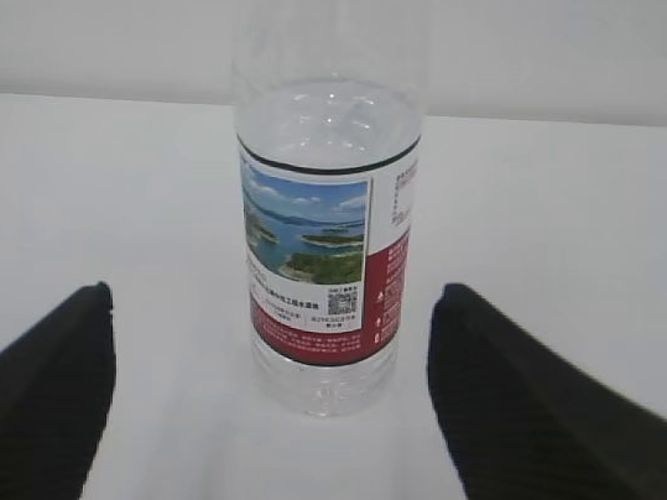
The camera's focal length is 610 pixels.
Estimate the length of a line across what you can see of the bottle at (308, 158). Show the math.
Actual span: about 5.5 cm
Endpoints: (241, 157), (416, 162)
Span in pixels = sqrt((416 - 241)^2 + (162 - 157)^2) = 175 px
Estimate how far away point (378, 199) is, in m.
0.189
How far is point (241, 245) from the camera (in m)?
0.345
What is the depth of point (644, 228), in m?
0.345
